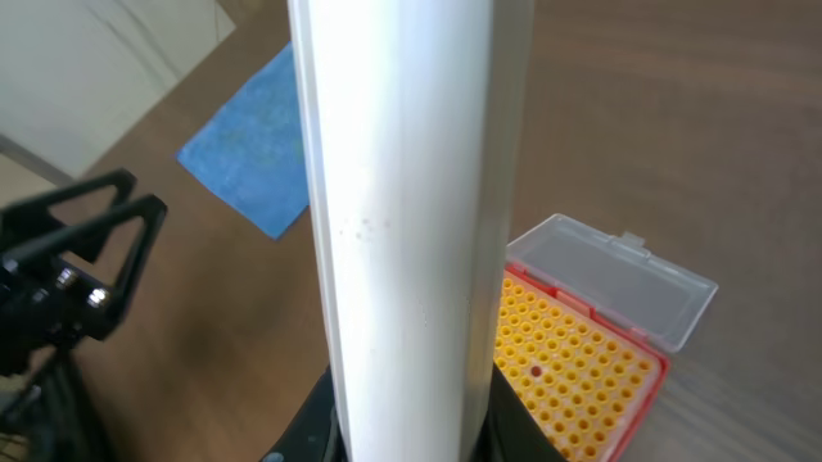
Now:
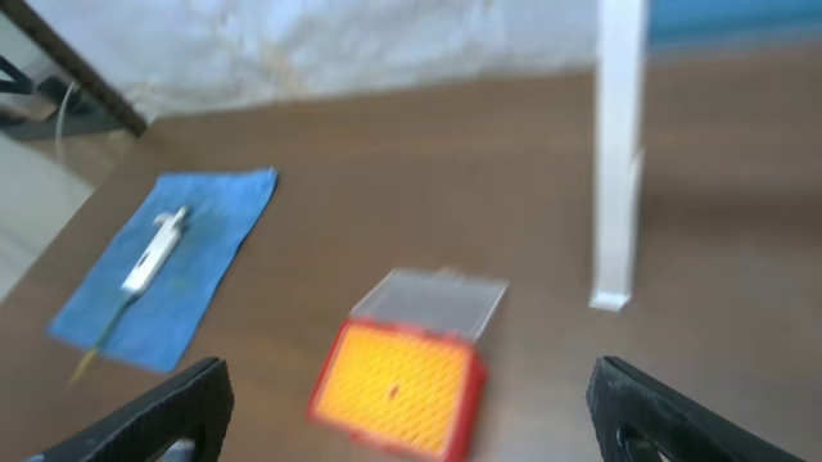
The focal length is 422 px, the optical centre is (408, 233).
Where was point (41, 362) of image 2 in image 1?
[168, 186]
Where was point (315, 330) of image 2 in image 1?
hidden
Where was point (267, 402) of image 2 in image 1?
hidden
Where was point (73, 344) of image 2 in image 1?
[198, 178]
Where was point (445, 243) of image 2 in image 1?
[634, 197]
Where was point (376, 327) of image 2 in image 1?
[531, 283]
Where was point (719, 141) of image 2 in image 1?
out of view
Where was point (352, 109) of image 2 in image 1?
out of view
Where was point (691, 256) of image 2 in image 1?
out of view
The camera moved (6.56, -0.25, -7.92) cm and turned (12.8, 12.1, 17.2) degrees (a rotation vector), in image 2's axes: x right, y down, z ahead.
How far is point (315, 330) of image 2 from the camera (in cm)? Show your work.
In image 1: hidden, so can't triangulate
Estimated depth ≈ 45.3 cm
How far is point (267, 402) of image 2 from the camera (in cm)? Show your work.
In image 1: hidden, so can't triangulate
Estimated depth ≈ 42.5 cm
